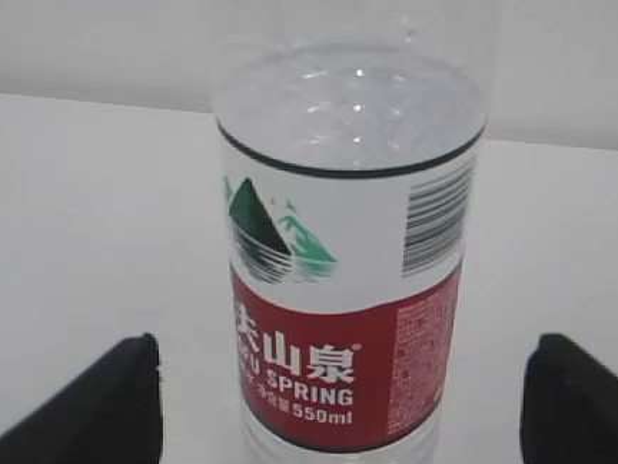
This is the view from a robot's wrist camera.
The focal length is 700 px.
Question: Is the spot at pixel 501,110 nearer to the point the photo was taken from than the bottle at 349,255?
Answer: no

Question: How far off is the spot at pixel 492,350 from whoever took this picture?
Answer: ~0.271 metres

Question: In terms of distance to the camera, which is greater: the spot at pixel 135,89 or the spot at pixel 72,202?
Answer: the spot at pixel 135,89

